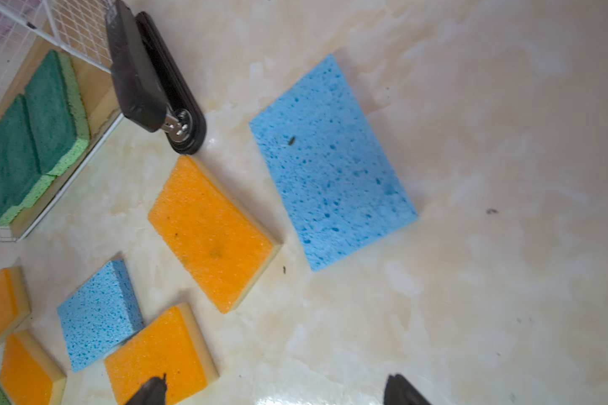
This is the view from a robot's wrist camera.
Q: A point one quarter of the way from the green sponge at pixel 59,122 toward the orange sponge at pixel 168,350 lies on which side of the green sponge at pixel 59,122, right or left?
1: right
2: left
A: 1
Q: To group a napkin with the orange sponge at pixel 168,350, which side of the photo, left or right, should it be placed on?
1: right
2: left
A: 2
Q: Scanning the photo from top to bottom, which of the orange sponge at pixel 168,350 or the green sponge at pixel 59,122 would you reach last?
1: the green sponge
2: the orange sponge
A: 2
